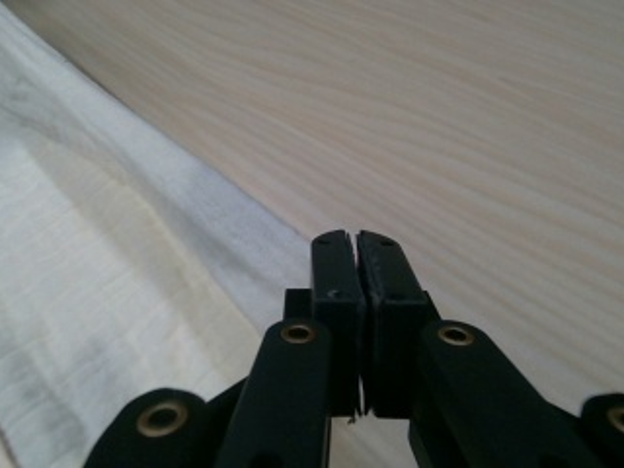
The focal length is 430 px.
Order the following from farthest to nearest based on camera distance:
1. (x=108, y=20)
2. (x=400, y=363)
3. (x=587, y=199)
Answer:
(x=108, y=20), (x=587, y=199), (x=400, y=363)

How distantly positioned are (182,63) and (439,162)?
0.17 metres

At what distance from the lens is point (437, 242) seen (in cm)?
18.1

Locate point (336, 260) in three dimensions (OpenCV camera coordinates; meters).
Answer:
(0.005, 0.006, 0.089)

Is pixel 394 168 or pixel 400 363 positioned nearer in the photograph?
pixel 400 363

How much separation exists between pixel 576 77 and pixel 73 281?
11.27 inches

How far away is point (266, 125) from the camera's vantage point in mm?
230

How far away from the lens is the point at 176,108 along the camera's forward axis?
0.24 meters

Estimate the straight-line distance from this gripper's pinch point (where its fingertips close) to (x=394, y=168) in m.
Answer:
0.11

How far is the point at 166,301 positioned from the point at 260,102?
0.13m

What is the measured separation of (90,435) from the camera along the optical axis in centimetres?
14.1

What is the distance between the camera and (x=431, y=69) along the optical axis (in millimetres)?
256

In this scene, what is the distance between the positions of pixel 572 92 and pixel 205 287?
0.23 metres

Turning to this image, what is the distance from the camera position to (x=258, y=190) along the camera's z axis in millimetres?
204

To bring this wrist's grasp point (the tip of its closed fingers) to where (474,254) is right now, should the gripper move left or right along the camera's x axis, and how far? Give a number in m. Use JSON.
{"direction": "right", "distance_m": 0.060}

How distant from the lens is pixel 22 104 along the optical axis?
23.4 centimetres

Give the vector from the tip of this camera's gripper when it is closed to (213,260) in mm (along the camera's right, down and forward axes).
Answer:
(-49, 4, 65)

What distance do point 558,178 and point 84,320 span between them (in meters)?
0.22

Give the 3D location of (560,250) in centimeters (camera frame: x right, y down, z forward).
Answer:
(10.4, 0.7, 17.6)

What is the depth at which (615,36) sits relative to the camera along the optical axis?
0.27 meters

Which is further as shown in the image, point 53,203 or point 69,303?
point 53,203

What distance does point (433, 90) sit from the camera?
0.24 metres

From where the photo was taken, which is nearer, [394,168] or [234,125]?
[394,168]

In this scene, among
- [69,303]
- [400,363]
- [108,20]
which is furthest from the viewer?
[108,20]

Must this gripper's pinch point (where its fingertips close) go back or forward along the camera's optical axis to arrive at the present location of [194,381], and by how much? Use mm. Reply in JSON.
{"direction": "forward", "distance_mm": 31}

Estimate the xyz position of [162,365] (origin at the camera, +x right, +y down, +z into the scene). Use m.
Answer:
(-0.053, 0.047, 0.150)

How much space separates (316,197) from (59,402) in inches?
5.11
